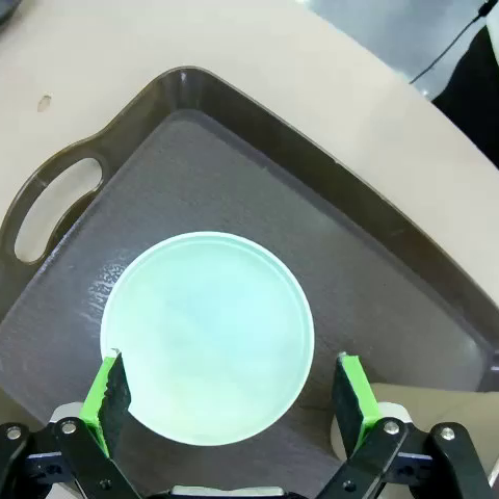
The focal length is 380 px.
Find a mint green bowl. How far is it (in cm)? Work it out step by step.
Location: (207, 317)
Opposite edges: (162, 241), (256, 433)
Span in pixels = sqrt((256 - 162)^2 + (433 - 241)^2) = 214 px
Real span ≈ 11.2 cm
Distance from the camera = focal length * real span / span in pixels = 380 * 11.2 / 214 = 19.9 cm
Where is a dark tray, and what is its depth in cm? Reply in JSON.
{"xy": [193, 158], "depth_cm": 26.1}
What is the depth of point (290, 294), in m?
0.201
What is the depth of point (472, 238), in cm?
28.9
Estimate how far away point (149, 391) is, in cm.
18.5
